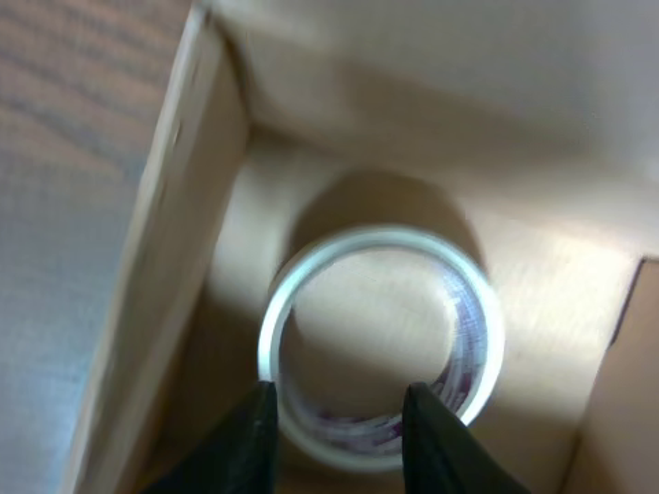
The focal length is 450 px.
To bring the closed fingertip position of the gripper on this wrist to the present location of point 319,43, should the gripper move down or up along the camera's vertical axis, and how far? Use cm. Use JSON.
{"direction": "up", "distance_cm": 7.1}

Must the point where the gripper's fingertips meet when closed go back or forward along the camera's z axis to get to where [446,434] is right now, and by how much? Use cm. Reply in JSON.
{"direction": "back", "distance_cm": 2.5}

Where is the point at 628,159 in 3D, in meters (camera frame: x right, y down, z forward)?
(0.063, -0.019, 0.093)

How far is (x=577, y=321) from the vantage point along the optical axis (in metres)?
0.20

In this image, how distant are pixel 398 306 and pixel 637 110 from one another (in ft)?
0.38

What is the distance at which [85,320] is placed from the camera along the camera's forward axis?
171 mm

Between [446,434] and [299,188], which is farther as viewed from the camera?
[299,188]

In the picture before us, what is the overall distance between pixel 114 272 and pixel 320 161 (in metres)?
0.09

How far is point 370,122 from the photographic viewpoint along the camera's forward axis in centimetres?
12.4

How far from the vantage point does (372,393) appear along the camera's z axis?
0.623 feet

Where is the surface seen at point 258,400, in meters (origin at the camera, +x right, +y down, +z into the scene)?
(-0.013, 0.028, 0.083)

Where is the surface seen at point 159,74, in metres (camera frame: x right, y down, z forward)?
(-0.063, -0.064, 0.166)

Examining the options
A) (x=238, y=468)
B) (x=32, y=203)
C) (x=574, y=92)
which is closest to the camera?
(x=238, y=468)

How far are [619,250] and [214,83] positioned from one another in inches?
7.40

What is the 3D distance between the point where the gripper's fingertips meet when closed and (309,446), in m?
0.08

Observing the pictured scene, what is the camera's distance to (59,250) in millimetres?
167

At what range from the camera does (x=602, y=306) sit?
199 mm

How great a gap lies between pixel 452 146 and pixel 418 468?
0.08 m

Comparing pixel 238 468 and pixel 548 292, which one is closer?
pixel 238 468

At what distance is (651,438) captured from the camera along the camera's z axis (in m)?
0.17

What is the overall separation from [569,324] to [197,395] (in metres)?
0.16

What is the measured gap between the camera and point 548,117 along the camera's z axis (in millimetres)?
89

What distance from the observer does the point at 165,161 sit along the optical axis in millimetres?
74

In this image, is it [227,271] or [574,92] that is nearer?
[574,92]

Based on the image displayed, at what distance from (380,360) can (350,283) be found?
0.04 m

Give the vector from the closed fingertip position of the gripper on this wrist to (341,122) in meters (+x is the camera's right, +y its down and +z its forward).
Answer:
(0.003, -0.071, 0.038)

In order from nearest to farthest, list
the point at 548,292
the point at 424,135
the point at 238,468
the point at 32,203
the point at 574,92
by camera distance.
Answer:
the point at 238,468 → the point at 574,92 → the point at 424,135 → the point at 32,203 → the point at 548,292
